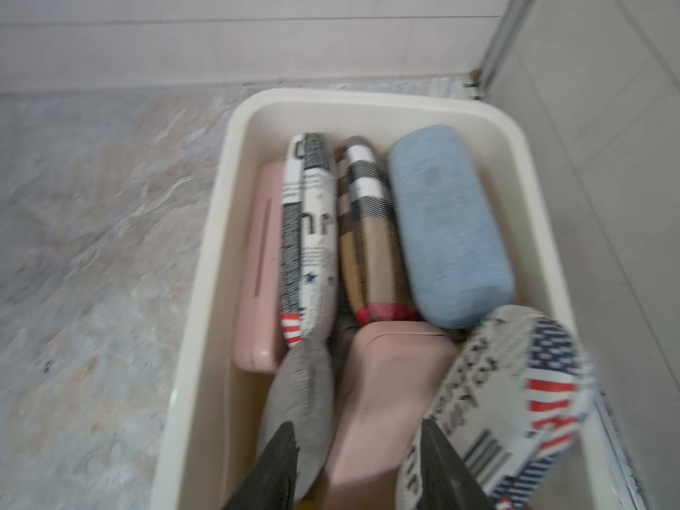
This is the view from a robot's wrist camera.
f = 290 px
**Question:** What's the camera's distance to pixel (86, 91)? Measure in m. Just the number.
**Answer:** 0.470

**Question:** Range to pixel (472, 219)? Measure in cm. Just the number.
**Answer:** 18.7

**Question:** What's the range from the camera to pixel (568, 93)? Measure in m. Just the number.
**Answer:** 0.332

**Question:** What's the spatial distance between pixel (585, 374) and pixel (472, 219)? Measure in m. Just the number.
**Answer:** 0.102

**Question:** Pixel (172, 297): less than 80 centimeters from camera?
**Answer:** Yes

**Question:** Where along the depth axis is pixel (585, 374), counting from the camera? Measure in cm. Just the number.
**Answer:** 11.4

